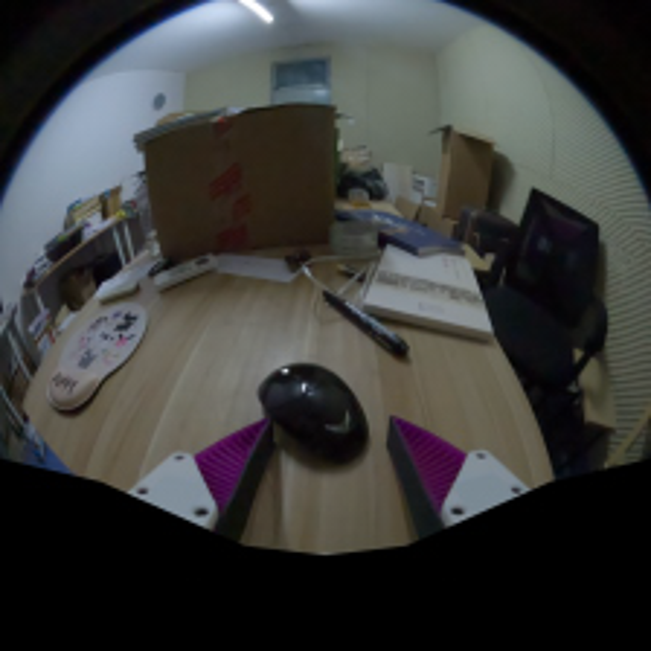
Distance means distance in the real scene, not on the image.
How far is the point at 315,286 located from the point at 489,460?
0.34m

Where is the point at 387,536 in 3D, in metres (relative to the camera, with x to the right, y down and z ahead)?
(0.043, 0.148, 0.125)

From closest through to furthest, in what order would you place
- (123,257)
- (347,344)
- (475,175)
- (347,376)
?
(347,376), (347,344), (475,175), (123,257)

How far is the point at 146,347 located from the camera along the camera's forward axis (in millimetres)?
281

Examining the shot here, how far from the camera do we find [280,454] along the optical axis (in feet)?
0.60

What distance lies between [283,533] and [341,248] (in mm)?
442

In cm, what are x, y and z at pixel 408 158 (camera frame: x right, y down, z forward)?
(116.6, -235.7, 289.1)

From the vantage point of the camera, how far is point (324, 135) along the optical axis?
386 mm

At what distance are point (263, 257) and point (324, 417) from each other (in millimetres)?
396

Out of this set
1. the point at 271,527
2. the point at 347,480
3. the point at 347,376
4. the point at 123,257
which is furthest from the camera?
the point at 123,257

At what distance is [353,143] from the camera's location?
2.89 metres

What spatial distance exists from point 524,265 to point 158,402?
136.9cm

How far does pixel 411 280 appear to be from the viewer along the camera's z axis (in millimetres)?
371

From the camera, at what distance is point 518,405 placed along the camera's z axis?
7.89 inches

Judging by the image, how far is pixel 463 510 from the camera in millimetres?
58

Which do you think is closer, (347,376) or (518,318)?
(347,376)

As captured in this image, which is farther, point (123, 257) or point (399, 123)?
point (399, 123)

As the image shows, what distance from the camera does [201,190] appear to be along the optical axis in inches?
16.69

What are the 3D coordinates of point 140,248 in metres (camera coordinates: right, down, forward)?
(-2.116, -0.873, 2.226)

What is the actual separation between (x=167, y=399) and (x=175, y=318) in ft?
0.51

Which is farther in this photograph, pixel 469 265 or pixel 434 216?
pixel 434 216

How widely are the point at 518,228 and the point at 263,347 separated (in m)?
1.24

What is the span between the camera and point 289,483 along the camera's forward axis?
0.16 m
